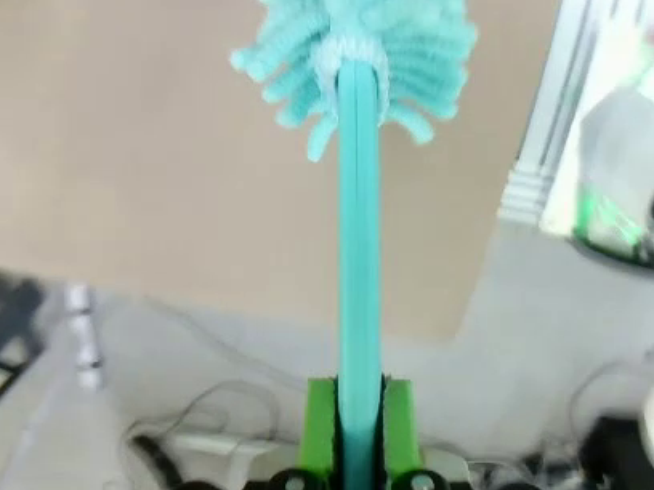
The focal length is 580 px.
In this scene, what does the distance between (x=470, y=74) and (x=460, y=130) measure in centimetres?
4.7

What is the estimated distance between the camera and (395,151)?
475 millimetres

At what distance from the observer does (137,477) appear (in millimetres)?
2207

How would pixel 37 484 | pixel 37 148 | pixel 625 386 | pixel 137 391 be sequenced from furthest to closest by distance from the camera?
pixel 37 484 > pixel 137 391 > pixel 625 386 > pixel 37 148

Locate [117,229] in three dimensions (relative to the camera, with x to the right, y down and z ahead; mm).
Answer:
(-200, -15, 534)

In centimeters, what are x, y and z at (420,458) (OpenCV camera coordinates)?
(1.9, 4.4, 11.4)

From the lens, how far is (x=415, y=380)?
5.691 feet

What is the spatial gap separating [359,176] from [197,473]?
2247mm

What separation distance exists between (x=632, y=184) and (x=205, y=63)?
0.387 m

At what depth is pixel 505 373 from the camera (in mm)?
1702

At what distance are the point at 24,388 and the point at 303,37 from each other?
225.4cm

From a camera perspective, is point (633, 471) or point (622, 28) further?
point (633, 471)

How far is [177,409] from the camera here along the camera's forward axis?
195.5 cm

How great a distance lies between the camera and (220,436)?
1.998 metres

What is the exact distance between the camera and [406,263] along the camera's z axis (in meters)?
0.530

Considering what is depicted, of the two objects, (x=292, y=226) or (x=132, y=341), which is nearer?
(x=292, y=226)

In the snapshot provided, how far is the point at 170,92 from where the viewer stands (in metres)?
0.462

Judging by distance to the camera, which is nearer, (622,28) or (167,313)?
(622,28)

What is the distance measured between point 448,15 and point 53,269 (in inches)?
20.67

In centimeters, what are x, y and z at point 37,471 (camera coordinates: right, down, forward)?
(-132.8, 102.4, 229.3)

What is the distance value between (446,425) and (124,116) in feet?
5.356

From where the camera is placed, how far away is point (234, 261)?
1.778 ft

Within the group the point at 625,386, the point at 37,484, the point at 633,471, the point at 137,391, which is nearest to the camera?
the point at 633,471
